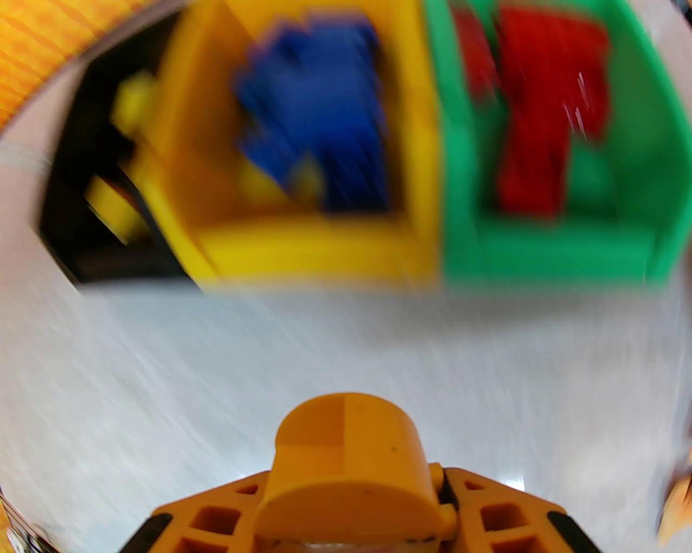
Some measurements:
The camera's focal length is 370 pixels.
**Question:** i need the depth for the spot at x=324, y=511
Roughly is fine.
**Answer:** About 2 inches.

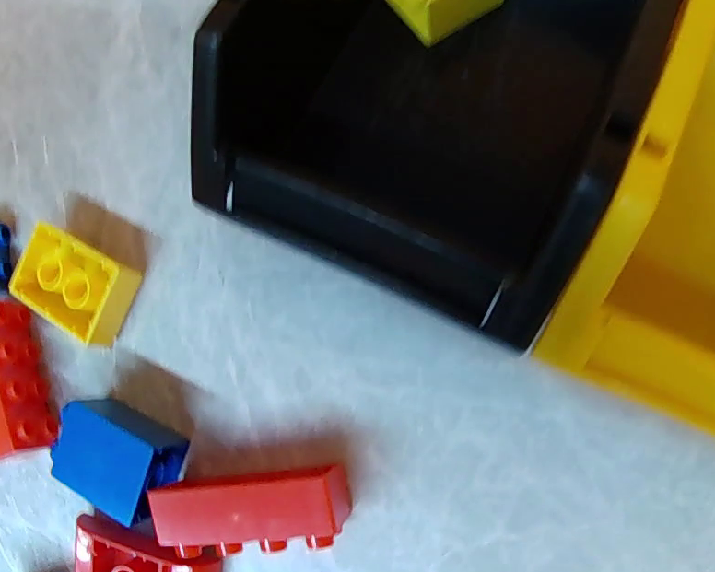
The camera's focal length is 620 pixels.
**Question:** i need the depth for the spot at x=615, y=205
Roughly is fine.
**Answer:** About 5 inches.

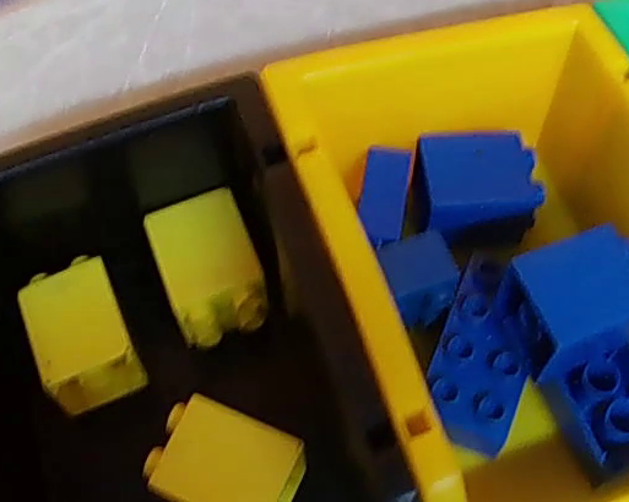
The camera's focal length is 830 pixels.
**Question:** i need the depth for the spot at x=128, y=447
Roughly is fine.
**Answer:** About 11 inches.

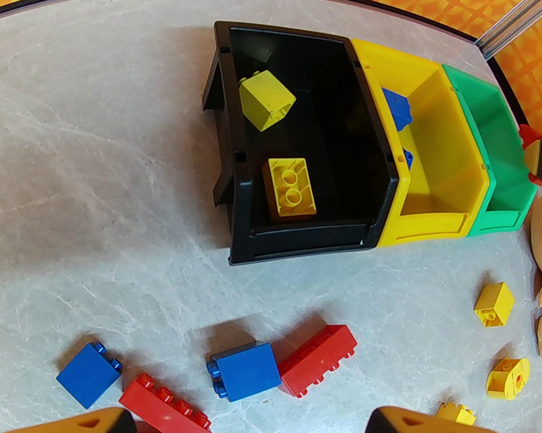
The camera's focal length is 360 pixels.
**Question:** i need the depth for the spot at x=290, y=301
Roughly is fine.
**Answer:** About 11 inches.

